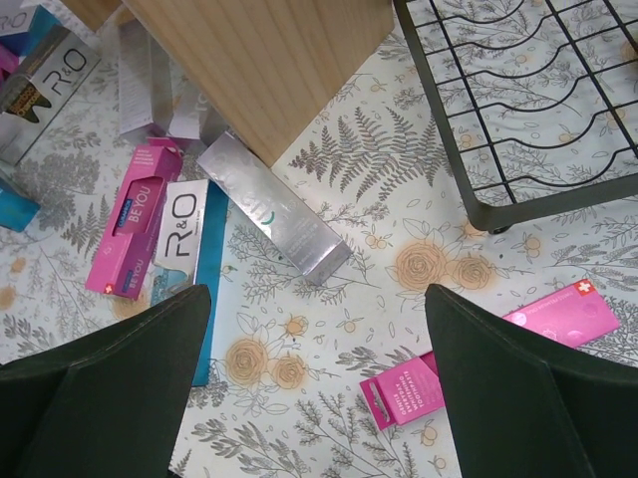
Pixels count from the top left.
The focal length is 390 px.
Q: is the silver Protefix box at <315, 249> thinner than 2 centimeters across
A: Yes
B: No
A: B
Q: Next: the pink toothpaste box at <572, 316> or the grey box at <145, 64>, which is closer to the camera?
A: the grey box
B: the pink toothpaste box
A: B
